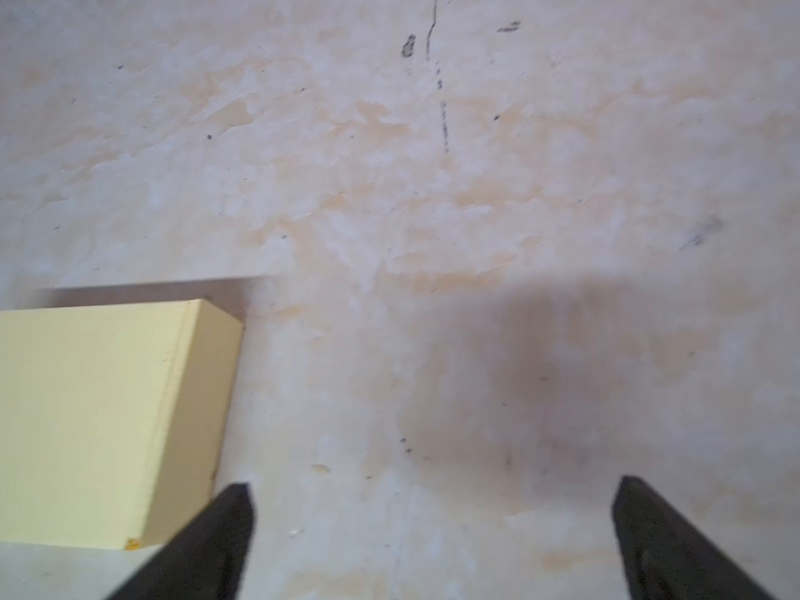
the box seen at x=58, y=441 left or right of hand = left
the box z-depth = 18.5 cm
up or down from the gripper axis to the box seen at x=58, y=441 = down
